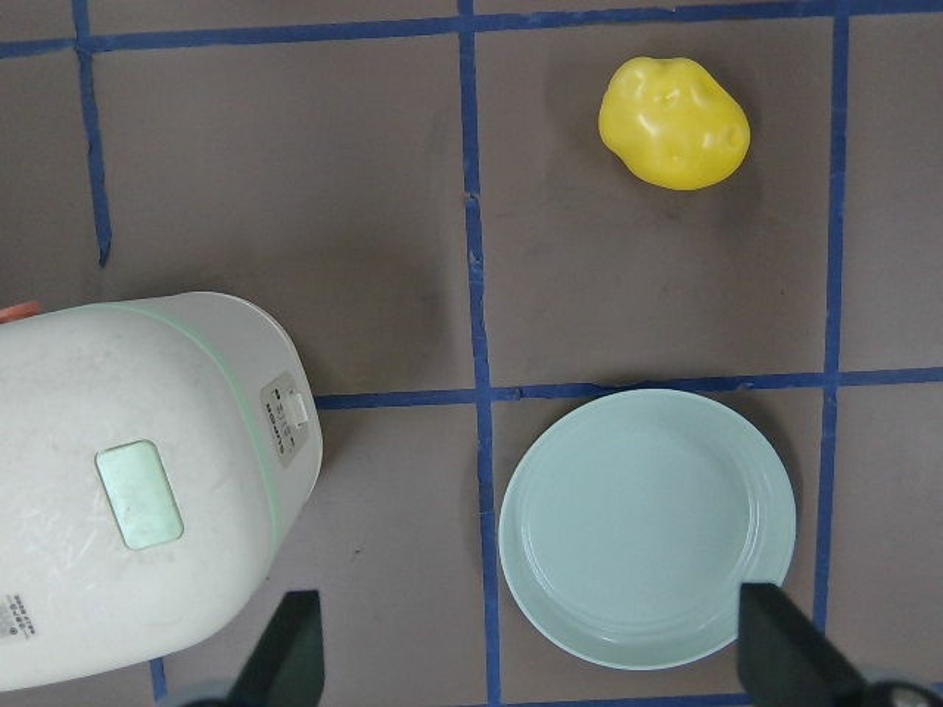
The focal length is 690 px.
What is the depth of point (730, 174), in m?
0.421
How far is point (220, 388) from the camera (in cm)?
30.2
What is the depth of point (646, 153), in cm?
40.9
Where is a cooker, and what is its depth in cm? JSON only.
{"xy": [134, 516], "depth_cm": 28.7}
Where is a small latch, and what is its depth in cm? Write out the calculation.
Location: (296, 410)
Edge pixels: (288, 392), (301, 427)
Span in pixels = √((301 − 288)² + (427 − 392)²) = 37 px
Physical span ≈ 2.2 cm
Depth = focal length × physical span ÷ span in pixels = 690 × 2.2 ÷ 37 = 41.0 cm
